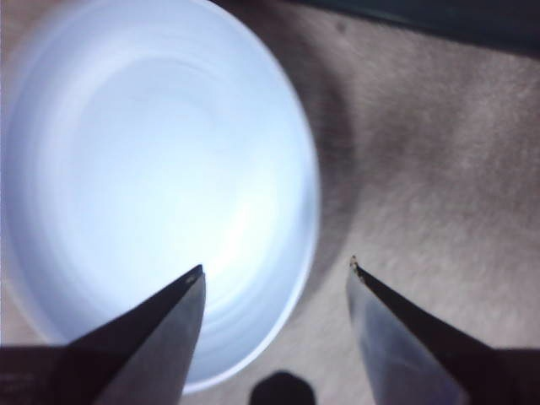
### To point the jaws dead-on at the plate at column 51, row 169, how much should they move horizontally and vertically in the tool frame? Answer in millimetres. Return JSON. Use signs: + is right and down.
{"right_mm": -136, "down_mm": -7}

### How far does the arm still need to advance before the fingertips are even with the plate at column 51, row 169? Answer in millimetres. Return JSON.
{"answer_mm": 118}

